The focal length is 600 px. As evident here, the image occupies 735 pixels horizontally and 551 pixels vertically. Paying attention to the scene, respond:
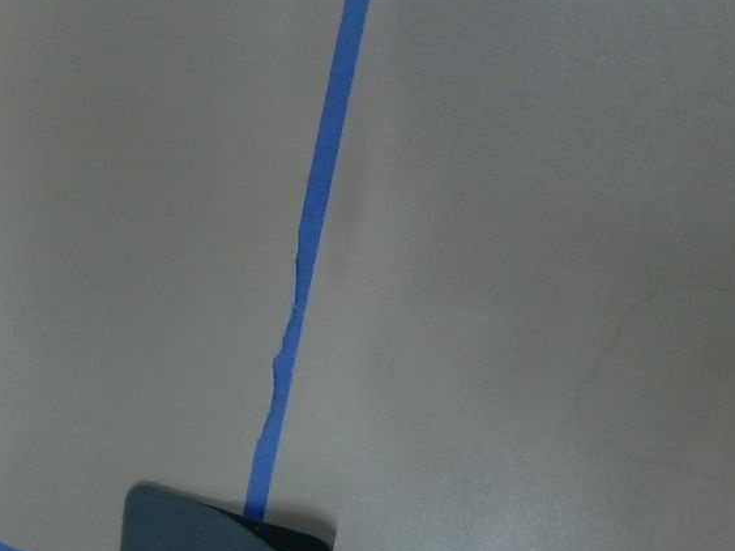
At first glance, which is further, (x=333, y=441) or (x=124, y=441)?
(x=124, y=441)

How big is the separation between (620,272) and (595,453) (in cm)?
7.3

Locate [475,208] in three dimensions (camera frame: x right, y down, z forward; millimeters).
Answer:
(43, -27, 238)

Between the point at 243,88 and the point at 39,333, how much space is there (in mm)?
156

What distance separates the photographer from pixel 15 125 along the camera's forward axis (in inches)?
11.08

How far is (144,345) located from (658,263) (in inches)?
8.78

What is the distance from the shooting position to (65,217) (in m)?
0.282

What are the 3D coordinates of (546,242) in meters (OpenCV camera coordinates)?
(0.070, -0.013, 0.233)

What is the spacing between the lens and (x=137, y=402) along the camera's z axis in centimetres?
28.6

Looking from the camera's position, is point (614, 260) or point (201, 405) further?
point (201, 405)

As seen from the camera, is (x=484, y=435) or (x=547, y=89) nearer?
(x=547, y=89)

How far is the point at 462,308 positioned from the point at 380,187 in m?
0.060

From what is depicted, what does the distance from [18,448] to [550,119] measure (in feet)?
0.969

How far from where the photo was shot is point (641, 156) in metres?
0.221

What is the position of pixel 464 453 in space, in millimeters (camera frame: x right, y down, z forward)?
(40, 74, 252)

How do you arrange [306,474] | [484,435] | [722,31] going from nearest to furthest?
1. [722,31]
2. [484,435]
3. [306,474]

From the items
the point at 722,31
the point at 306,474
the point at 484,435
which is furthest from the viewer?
the point at 306,474

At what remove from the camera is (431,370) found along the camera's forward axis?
9.87 inches

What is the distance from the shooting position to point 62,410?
29.6cm

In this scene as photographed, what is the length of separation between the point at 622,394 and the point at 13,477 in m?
0.293

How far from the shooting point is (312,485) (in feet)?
0.886

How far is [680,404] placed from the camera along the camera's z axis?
9.04 inches

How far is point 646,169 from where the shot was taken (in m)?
0.221
